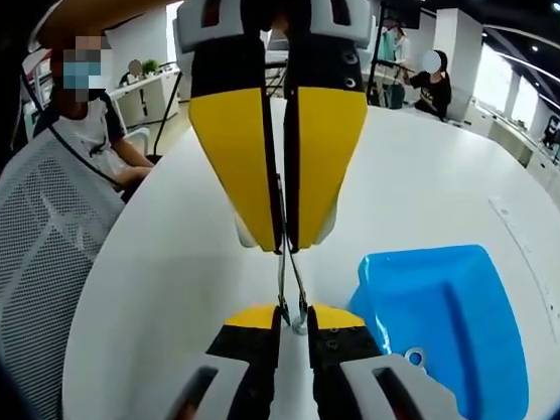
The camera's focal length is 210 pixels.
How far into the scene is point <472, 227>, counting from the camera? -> The camera is 198 millimeters from point <472, 227>.
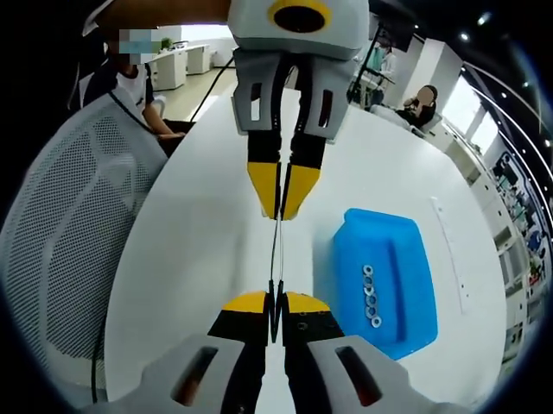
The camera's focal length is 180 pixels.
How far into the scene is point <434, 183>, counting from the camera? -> The camera is 400 millimeters from point <434, 183>.
